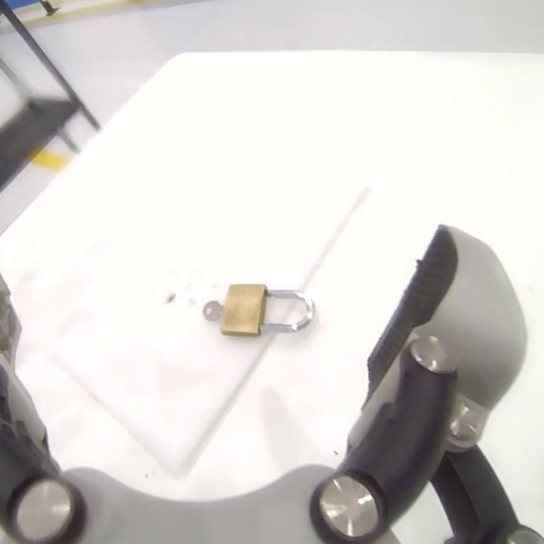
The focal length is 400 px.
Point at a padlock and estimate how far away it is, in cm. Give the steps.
Position in the image: (241, 315)
Edge pixels: (203, 309), (314, 309)
Span in pixels = 314 - 203 = 111 px
True span ≈ 9.8 cm
Distance = focal length * true span / span in pixels = 400 * 9.8 / 111 = 35.3 cm
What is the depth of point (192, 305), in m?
0.372
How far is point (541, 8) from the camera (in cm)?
127.0
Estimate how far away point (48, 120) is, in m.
1.265
